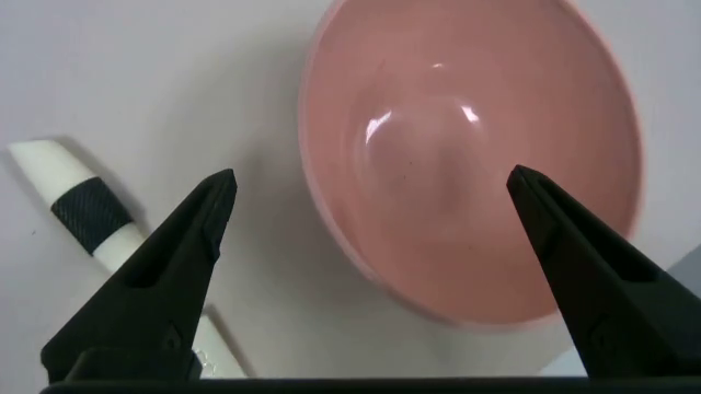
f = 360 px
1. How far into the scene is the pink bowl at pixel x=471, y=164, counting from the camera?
Around 211 mm.
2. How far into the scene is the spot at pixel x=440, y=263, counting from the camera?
Around 176 mm.
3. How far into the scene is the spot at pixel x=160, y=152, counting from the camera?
Around 187 mm.
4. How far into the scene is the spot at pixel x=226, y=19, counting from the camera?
Around 206 mm.
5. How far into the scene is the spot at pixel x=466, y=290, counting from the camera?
Around 156 mm.
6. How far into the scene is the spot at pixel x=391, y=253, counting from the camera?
Around 176 mm.
